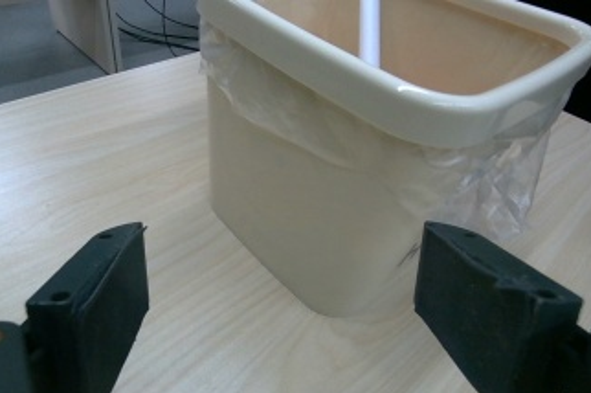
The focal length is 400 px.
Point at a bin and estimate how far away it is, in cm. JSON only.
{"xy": [386, 142], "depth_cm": 14.7}
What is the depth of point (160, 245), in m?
0.266
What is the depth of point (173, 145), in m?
0.342
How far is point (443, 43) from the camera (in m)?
0.257
